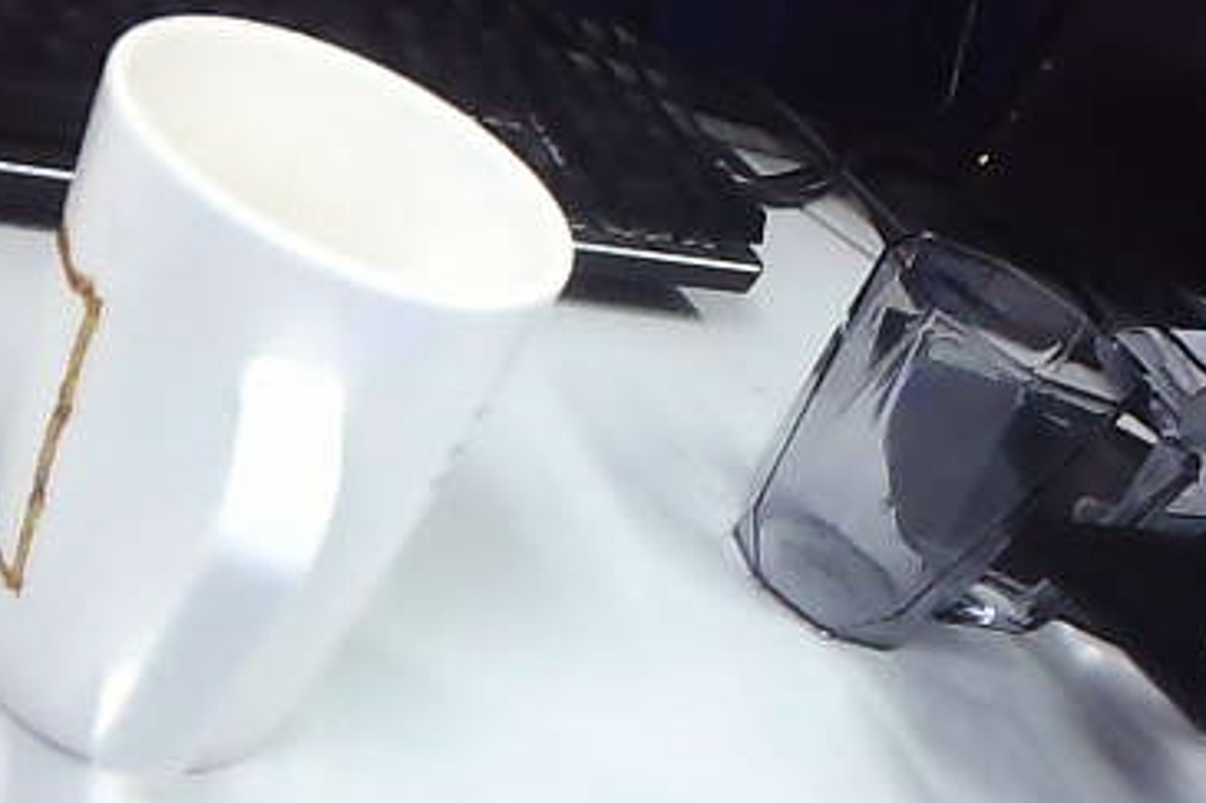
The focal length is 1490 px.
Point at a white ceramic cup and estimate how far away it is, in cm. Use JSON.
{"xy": [305, 275], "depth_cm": 22.0}
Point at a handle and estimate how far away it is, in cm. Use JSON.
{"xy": [160, 705], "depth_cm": 24.3}
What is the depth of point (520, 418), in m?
0.459
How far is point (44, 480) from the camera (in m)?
0.258
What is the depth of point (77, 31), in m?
0.431
